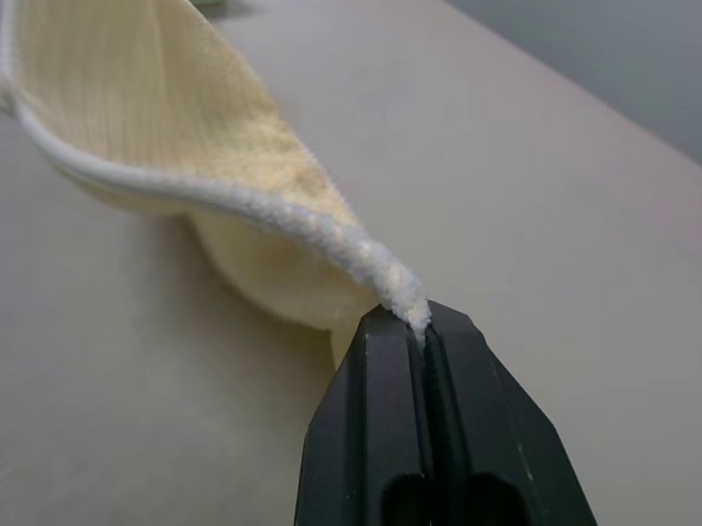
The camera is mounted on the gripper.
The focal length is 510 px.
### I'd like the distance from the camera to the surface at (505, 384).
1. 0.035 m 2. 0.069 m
2

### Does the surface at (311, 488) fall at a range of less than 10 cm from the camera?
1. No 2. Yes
2

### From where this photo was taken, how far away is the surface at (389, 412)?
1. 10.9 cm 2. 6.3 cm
2

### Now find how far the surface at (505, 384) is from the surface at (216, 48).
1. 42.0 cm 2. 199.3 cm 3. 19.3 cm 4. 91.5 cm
3

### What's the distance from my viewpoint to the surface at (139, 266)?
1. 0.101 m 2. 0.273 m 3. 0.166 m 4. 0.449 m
2

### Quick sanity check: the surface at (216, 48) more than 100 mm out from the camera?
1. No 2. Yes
2

